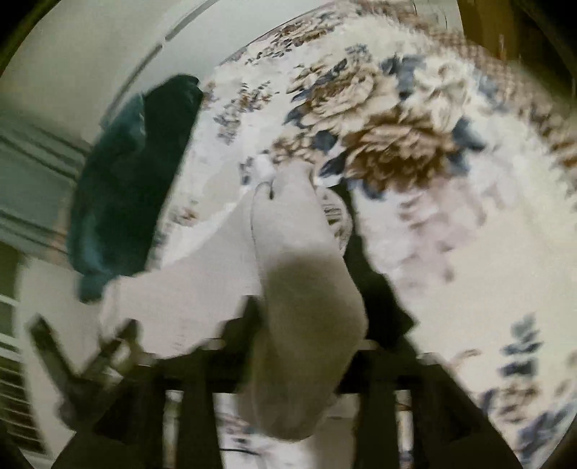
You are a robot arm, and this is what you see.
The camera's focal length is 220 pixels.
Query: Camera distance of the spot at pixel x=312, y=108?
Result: Somewhere near 25.9cm.
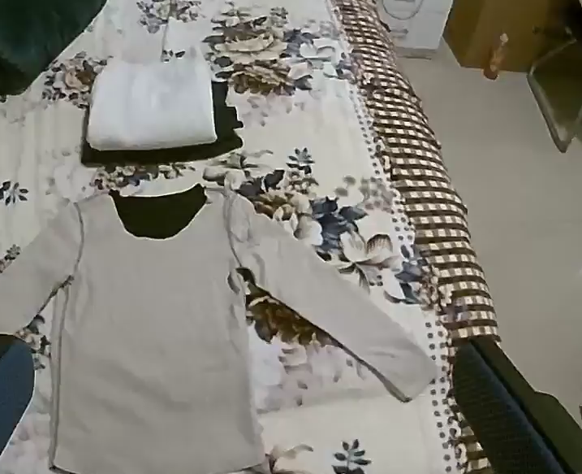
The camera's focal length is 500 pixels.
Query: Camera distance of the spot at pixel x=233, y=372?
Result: Somewhere near 68.6cm.
